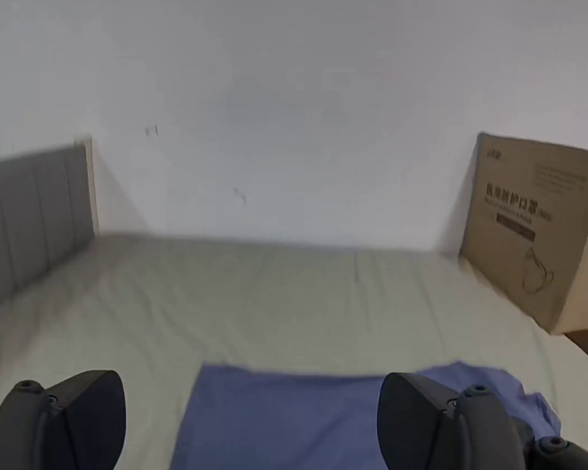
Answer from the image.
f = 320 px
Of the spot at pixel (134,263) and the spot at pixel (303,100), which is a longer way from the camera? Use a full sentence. Depth comparison of the spot at pixel (134,263) and the spot at pixel (303,100): the farther is the spot at pixel (303,100).
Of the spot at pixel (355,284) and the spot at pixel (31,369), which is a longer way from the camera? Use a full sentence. Depth comparison of the spot at pixel (355,284) and the spot at pixel (31,369): the farther is the spot at pixel (355,284).
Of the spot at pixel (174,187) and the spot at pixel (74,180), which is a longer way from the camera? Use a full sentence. Depth comparison of the spot at pixel (174,187) and the spot at pixel (74,180): the farther is the spot at pixel (174,187).
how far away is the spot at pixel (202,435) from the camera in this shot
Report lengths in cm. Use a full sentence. The estimated depth of the spot at pixel (202,435) from the camera is 38.0 centimetres.
